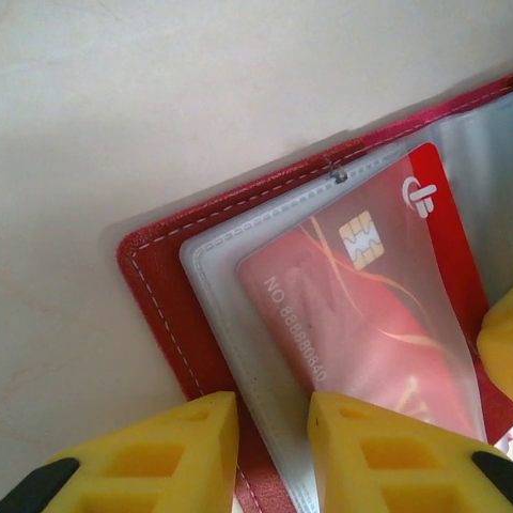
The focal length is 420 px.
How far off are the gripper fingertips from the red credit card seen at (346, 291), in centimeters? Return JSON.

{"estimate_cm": 3.2}

